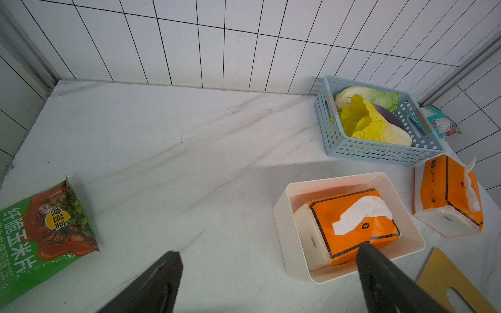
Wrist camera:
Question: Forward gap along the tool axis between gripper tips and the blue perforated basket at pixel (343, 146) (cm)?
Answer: 30.9 cm.

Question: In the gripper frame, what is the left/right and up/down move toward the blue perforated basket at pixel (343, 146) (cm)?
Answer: 19.3 cm right; 7.3 cm down.

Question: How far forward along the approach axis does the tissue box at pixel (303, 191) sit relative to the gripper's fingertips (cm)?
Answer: 19.4 cm.

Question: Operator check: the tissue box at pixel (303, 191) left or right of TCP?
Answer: Right.

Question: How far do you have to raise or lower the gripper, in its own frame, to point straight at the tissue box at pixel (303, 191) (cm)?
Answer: 10.6 cm down.

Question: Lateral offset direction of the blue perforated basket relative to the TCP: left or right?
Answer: Right.

